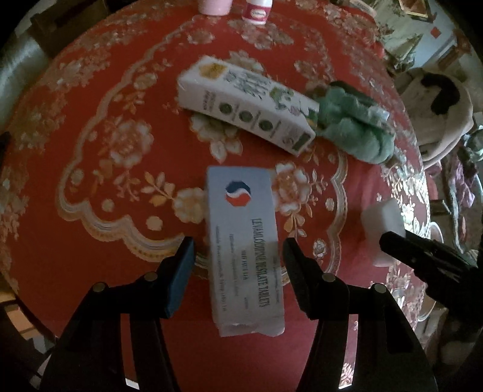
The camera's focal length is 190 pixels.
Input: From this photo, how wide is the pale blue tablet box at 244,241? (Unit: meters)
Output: 0.046 m
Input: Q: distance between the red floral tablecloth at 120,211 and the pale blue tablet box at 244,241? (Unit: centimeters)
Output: 9.8 cm
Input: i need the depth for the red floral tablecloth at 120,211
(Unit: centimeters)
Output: 12.4 cm
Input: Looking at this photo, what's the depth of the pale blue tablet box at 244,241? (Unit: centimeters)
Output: 11.7 cm
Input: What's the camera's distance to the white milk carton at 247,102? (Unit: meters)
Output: 0.126 m
